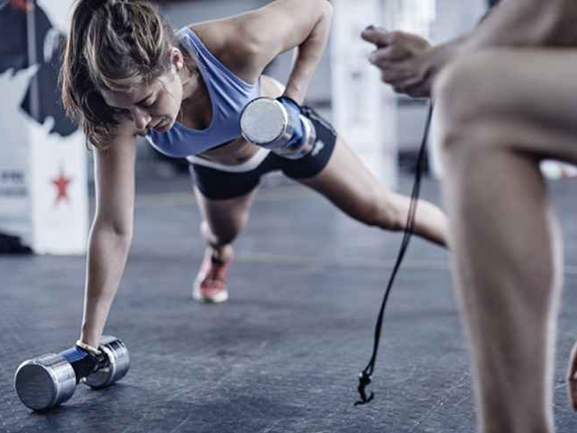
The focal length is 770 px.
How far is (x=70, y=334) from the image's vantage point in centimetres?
204

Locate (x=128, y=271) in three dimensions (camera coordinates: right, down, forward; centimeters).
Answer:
(-65, 22, 313)

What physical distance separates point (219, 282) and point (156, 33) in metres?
1.24

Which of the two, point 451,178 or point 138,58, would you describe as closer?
point 451,178

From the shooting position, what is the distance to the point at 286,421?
1.36 m

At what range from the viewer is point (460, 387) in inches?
60.6

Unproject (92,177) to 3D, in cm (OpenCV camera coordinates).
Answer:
(-247, -49, 975)

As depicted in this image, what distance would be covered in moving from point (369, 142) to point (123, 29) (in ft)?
19.8

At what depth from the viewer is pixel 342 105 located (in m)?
7.25

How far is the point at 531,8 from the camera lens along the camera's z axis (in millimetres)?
697

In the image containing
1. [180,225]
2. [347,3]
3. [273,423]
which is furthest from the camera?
[347,3]

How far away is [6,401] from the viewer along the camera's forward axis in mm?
1499

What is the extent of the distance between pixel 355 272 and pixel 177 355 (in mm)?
1265

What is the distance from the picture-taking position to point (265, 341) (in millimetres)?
1974

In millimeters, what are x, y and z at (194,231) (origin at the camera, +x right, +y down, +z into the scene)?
(-534, 85, 4372)

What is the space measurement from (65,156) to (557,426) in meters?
2.85

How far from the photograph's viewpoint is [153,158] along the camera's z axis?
35.2 ft

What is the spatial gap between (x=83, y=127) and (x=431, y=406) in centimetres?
85

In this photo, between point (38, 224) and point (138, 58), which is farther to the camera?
point (38, 224)

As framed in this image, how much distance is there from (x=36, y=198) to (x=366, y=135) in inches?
166

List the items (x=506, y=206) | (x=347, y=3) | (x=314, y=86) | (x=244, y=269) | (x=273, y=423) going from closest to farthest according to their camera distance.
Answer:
1. (x=506, y=206)
2. (x=273, y=423)
3. (x=244, y=269)
4. (x=347, y=3)
5. (x=314, y=86)

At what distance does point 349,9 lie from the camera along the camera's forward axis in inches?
278

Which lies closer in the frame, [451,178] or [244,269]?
[451,178]
